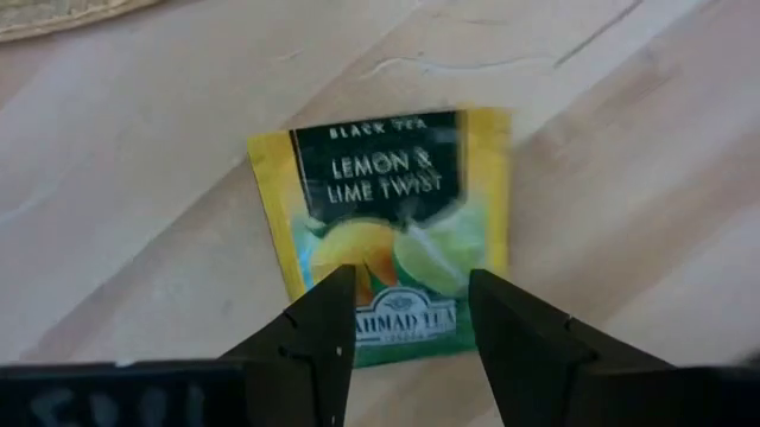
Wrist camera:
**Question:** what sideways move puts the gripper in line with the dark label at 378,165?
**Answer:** Left: 0.5 inches.

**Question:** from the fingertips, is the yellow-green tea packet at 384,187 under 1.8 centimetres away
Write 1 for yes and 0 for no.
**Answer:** 0

